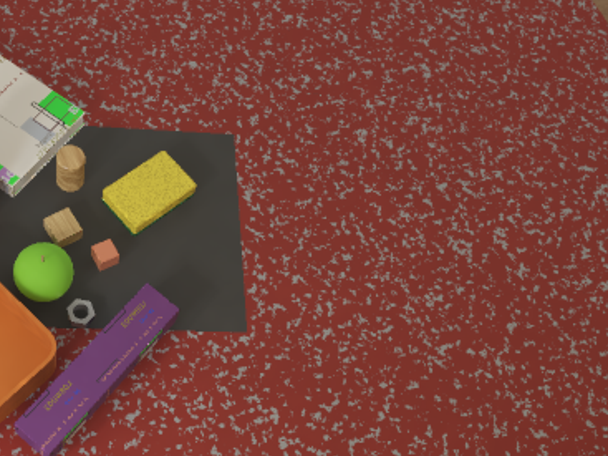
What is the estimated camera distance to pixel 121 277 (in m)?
0.81

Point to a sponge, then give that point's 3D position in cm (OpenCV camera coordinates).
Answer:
[148,193], at (-17.3, -3.9, 83.9)

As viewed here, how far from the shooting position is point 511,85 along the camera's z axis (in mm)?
1098

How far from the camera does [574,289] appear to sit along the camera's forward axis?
96.9 cm

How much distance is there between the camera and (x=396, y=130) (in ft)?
3.31

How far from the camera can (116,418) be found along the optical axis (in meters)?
0.74

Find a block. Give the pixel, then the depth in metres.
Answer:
(63, 228), 0.797 metres

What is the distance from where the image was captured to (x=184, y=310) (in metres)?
0.81
